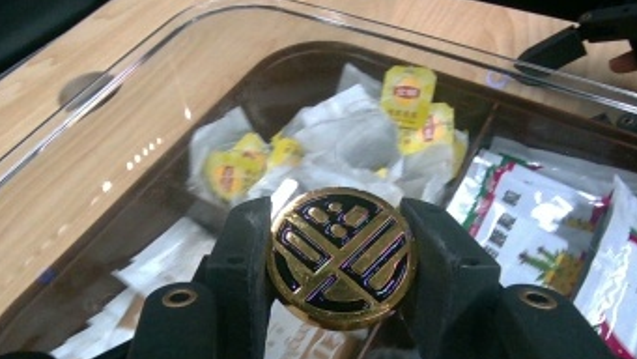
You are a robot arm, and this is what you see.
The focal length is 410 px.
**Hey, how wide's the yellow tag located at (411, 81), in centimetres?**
approximately 2.7 centimetres

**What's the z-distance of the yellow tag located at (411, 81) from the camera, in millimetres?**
approximately 224 millimetres

